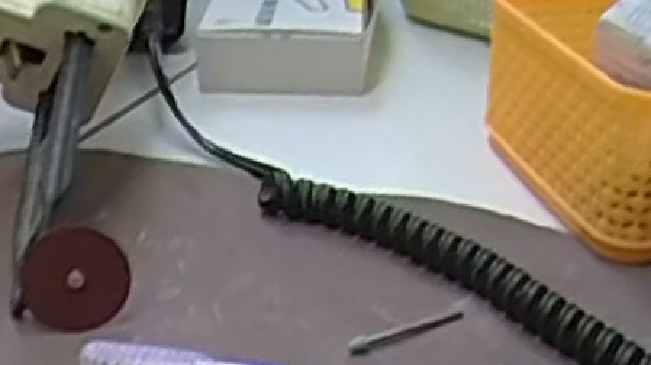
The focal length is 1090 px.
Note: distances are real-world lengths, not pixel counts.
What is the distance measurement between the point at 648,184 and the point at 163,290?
16.7cm

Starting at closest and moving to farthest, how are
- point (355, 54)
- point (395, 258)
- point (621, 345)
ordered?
point (621, 345), point (395, 258), point (355, 54)

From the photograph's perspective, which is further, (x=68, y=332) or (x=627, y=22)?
(x=627, y=22)

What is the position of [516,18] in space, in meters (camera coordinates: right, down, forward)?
(0.075, -0.064, 0.423)

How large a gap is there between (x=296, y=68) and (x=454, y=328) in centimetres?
20.0

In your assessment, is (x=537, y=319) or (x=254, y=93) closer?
(x=537, y=319)

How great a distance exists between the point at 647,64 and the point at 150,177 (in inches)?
7.76

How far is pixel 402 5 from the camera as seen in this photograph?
2.016 ft

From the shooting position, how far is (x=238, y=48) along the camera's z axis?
509 millimetres

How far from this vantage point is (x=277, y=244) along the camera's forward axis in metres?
0.392

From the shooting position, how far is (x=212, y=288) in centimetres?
36.6

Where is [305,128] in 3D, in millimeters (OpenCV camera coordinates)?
(-9, -25, 502)

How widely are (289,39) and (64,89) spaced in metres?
0.141

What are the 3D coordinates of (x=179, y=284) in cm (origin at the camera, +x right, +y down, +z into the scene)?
(-4.9, 3.4, 36.6)

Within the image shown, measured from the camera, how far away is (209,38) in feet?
1.678

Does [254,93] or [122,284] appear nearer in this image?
[122,284]

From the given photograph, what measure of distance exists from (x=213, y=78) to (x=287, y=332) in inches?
7.90

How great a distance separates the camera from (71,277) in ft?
1.112

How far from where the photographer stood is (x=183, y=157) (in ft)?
1.490

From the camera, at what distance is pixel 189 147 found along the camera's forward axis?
1.510ft

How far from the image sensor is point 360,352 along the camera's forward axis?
330 mm

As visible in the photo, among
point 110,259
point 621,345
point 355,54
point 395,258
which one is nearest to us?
point 621,345

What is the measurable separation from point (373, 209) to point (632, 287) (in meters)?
0.095
